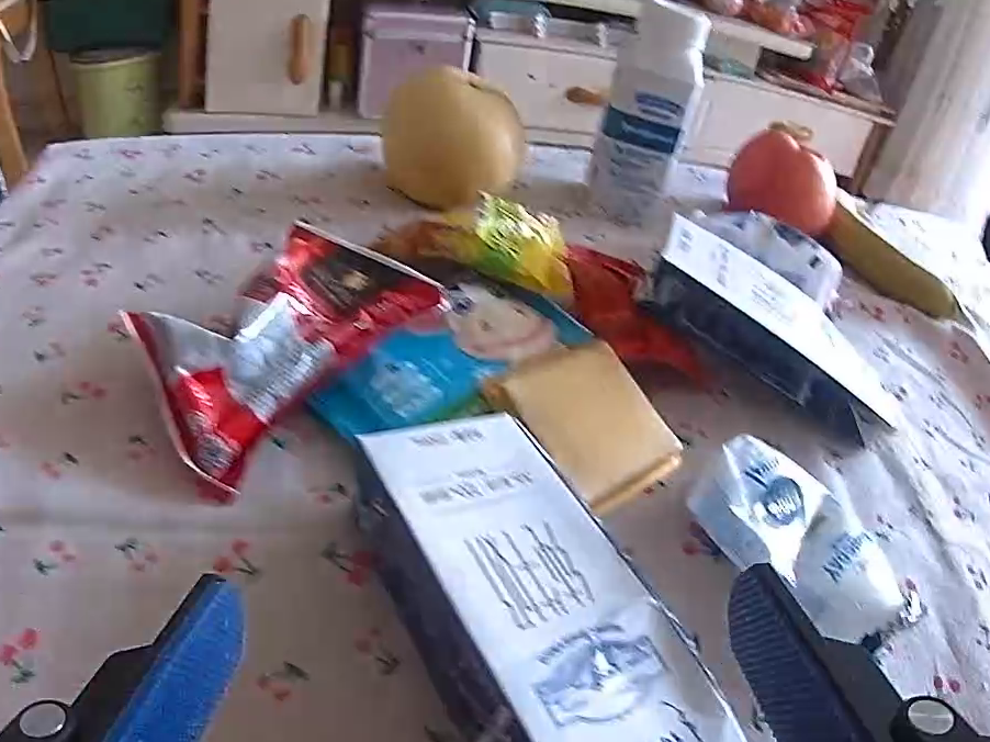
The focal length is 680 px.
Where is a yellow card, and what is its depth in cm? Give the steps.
Location: (586, 409)
Edges: (538, 357), (638, 495)
Size in pixels = sqrt((638 - 538)^2 + (495 - 357)^2) = 170 px
Physical size: about 6.3 cm
Distance from the camera = focal length * physical size / size in pixels = 680 * 6.3 / 170 = 25.2 cm
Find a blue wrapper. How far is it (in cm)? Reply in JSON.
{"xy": [429, 360], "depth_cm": 24.7}
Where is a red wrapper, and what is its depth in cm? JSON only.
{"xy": [285, 349], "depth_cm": 22.9}
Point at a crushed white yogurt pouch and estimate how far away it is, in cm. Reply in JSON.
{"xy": [808, 531], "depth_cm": 21.8}
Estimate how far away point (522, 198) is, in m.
0.397
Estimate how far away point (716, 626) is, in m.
0.201
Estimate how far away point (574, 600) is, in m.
0.165
